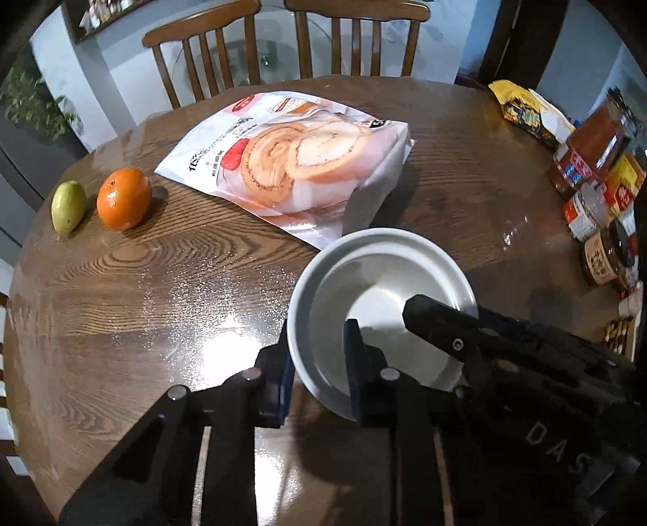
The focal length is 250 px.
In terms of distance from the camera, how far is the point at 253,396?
0.232 feet

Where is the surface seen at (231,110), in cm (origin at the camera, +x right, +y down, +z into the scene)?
(-10.8, -17.8, 23.3)

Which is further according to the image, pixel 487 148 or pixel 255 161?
pixel 487 148

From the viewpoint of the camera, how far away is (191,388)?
0.451 ft

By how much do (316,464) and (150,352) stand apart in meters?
0.143

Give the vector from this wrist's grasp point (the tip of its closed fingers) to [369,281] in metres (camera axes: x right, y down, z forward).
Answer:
(0.024, -0.026, 0.000)

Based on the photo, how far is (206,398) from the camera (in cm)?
6.8

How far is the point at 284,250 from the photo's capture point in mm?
180

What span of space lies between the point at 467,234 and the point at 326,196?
0.133m

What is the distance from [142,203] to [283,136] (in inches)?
5.57

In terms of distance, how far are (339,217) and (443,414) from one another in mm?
108

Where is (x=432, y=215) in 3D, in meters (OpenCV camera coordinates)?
(0.091, -0.041, 0.193)

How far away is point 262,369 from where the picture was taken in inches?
3.29

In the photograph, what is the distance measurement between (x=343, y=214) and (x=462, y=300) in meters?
0.076

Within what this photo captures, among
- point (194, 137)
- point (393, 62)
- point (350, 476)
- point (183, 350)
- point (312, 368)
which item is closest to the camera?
point (312, 368)

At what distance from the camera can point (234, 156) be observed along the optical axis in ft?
0.541

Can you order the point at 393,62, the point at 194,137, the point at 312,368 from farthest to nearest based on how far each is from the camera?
the point at 393,62 → the point at 194,137 → the point at 312,368

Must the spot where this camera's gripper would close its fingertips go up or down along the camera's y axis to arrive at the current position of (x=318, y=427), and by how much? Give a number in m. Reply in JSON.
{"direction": "down", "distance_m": 0.067}

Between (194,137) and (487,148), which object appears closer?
(194,137)

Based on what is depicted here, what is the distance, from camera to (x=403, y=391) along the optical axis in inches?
2.68

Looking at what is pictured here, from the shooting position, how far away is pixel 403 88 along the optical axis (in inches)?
11.44

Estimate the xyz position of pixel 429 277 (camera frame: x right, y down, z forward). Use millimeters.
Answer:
(52, 7, 116)

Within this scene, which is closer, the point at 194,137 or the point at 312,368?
the point at 312,368

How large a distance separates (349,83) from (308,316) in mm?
344

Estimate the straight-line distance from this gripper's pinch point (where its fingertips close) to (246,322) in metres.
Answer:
0.059

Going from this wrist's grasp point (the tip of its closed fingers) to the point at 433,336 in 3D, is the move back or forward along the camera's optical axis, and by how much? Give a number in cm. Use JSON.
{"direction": "back", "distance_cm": 3.7}

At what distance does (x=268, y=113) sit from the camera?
20.5cm
